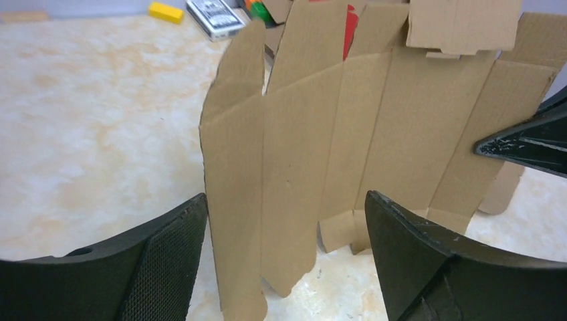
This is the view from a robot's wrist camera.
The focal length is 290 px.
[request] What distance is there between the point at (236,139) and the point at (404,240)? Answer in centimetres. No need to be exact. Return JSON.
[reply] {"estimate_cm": 9}
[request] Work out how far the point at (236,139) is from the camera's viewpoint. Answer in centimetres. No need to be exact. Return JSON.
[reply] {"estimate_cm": 15}
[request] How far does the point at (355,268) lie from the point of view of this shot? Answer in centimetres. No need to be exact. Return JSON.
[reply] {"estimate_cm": 33}
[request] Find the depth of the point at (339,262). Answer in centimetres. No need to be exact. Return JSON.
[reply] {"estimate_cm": 33}
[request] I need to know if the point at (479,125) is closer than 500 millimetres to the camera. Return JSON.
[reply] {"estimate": true}
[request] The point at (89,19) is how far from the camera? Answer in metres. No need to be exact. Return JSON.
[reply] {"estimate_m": 0.43}
